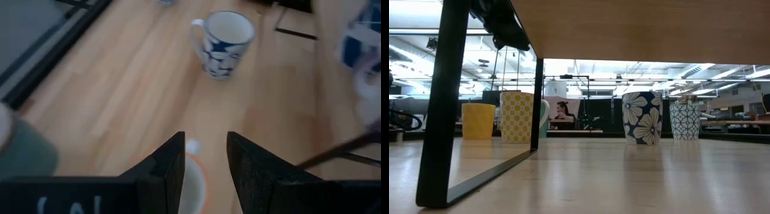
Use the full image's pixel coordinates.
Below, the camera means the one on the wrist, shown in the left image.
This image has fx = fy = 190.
A string stretched from the blue floral mug near (223, 41) to the spot at (341, 115) would measure 18.8 cm.
The 3D distance between the spot at (261, 15) and the spot at (190, 41) comes to 23.5 cm.
Looking through the camera, the blue floral mug near (223, 41) is about 30.5 cm away.
Depth-wise, of the spot at (227, 96) and the spot at (41, 143), the nearer is the spot at (41, 143).
Looking through the camera, the spot at (261, 15) is about 53.1 cm away.
Of the spot at (341, 115) and the spot at (164, 110), the more remote from the camera is the spot at (164, 110).
